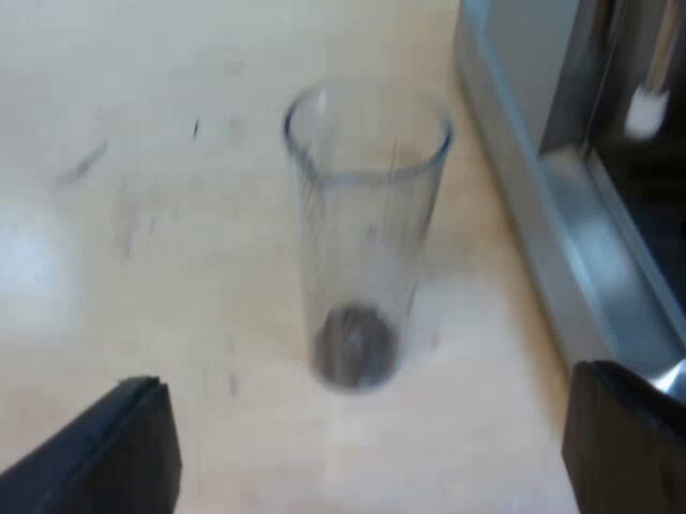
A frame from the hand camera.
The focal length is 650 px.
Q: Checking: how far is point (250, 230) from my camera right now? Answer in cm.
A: From the viewpoint of this photo, point (250, 230) is 33.7 centimeters away.
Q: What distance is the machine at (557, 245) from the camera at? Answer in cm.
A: The z-distance from the camera to the machine at (557, 245) is 26.8 centimeters.
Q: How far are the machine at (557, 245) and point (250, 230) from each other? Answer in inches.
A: The machine at (557, 245) and point (250, 230) sit about 6.1 inches from each other.
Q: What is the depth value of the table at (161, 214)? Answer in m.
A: The table at (161, 214) has a depth from the camera of 0.343 meters.
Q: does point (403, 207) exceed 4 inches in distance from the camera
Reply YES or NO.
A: YES
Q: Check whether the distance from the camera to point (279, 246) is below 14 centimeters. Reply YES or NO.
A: NO
